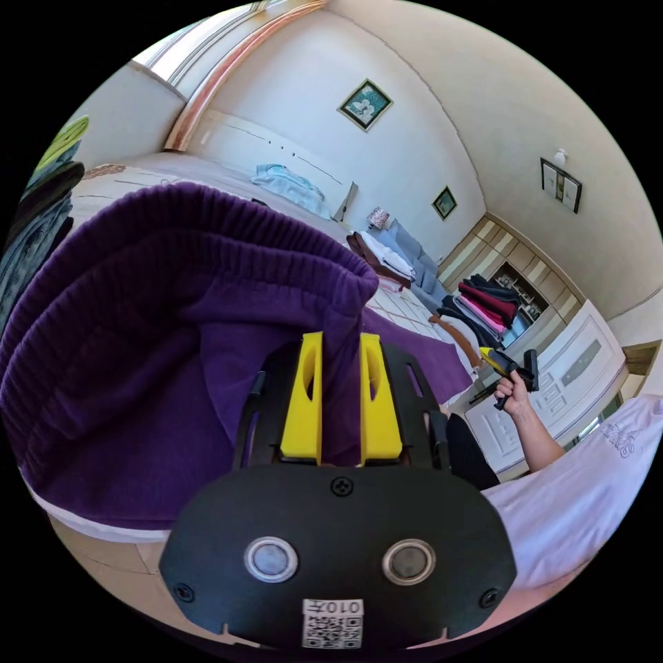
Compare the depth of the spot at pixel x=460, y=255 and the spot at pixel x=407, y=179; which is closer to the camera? The spot at pixel x=407, y=179 is nearer the lens.
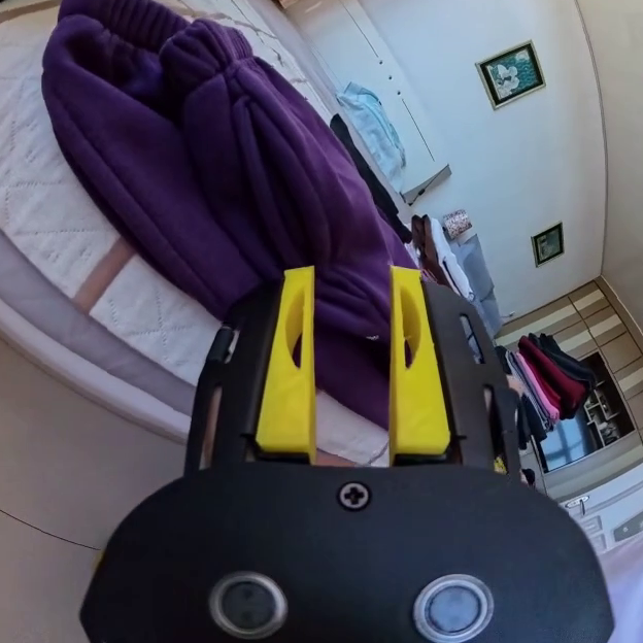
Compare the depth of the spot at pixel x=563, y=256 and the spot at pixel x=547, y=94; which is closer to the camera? The spot at pixel x=547, y=94 is nearer the lens.
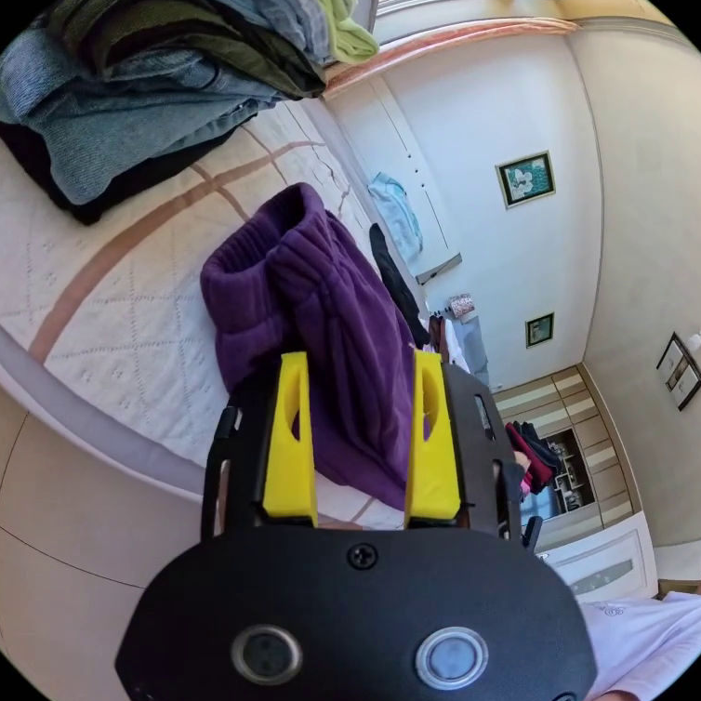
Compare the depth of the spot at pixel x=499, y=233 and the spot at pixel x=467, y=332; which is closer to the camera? The spot at pixel x=499, y=233 is nearer the lens.
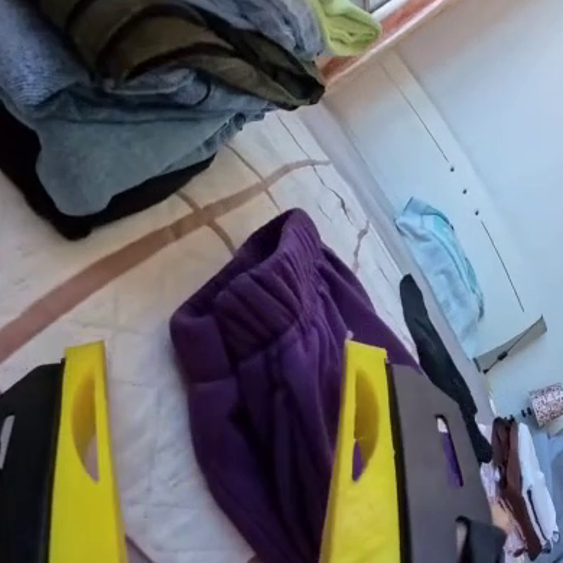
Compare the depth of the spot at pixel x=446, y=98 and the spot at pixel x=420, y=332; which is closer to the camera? The spot at pixel x=420, y=332 is nearer the lens.
